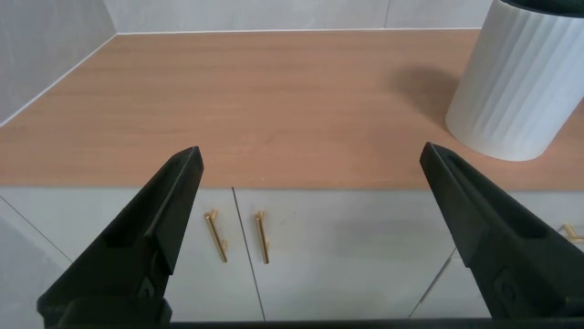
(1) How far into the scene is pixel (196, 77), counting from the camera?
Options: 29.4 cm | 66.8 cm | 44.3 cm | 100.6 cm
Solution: 66.8 cm
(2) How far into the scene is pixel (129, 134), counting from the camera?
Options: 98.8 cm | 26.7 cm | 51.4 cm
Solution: 51.4 cm
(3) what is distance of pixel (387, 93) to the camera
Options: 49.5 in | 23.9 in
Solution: 23.9 in
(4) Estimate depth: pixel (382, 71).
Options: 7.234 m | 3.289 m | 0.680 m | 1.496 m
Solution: 0.680 m
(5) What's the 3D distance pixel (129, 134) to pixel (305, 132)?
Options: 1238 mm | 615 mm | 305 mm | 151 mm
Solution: 305 mm
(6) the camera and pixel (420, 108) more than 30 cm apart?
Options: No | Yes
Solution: Yes
